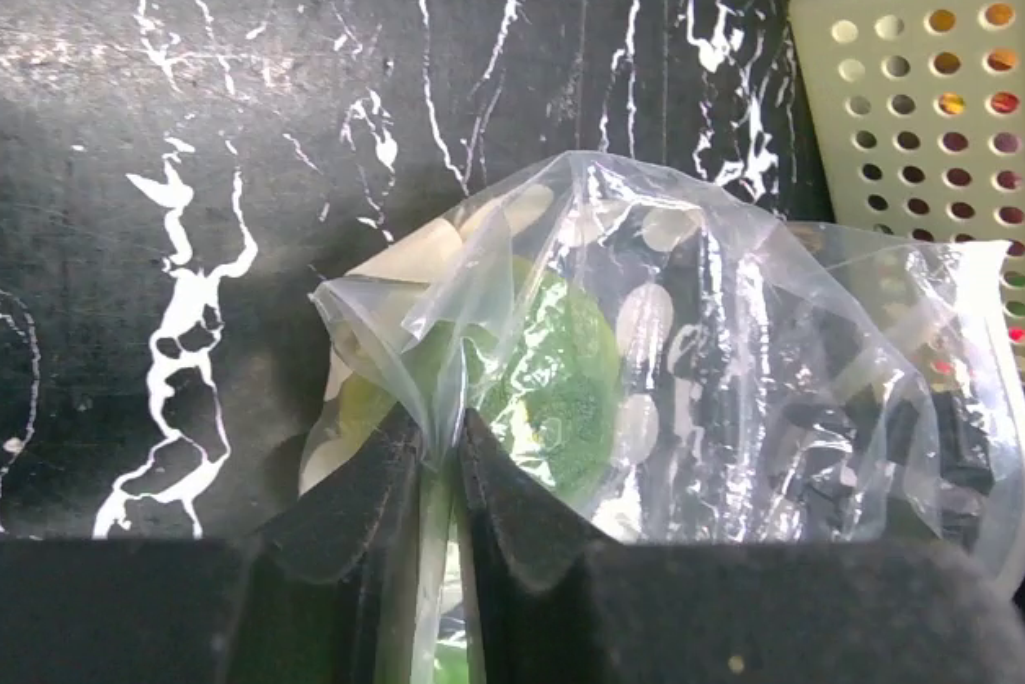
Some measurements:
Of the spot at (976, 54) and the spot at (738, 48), the spot at (738, 48) is lower.
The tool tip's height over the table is 2 inches.
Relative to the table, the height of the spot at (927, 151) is 2 inches.
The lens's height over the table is 7 inches.
